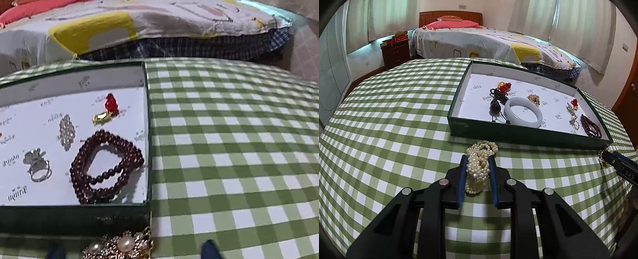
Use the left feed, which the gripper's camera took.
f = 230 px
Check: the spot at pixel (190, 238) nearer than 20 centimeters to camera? Yes
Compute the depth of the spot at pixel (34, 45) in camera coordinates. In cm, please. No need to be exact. Approx. 49 centimeters
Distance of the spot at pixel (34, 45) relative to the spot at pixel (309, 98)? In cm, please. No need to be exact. Approx. 58 centimeters
